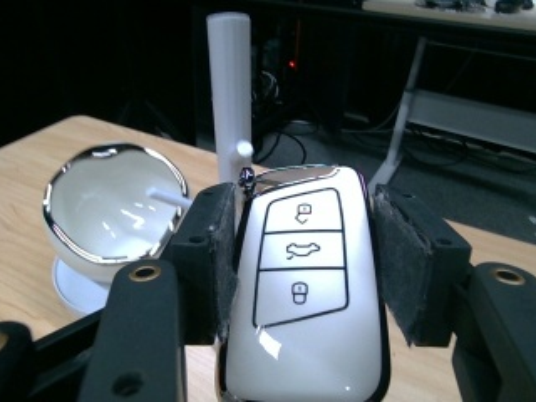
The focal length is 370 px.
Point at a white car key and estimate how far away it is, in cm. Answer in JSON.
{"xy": [305, 293], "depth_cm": 8.2}
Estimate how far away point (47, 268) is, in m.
0.39
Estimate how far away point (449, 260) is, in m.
0.07
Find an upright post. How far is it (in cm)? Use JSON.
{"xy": [230, 82], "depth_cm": 17.9}
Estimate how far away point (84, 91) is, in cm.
127.5
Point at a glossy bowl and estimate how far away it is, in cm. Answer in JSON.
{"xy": [118, 215], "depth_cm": 38.5}
